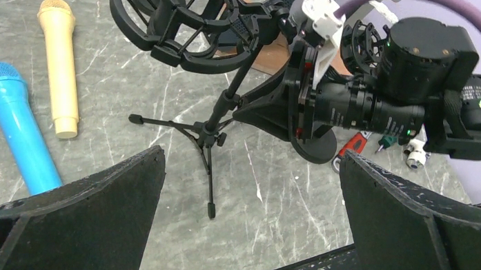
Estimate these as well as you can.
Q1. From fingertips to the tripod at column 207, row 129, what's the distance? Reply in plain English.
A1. That's about 11.7 in.

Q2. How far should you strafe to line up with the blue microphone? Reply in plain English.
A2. Around 12.7 in left.

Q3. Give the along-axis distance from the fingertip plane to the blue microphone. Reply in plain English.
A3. 6.9 in from the fingertips.

